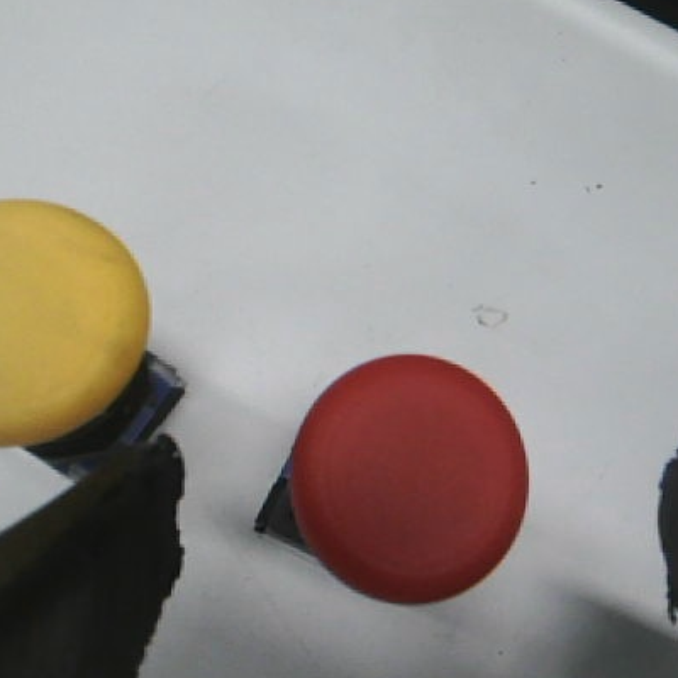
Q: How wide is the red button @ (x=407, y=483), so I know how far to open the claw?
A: ~38 millimetres
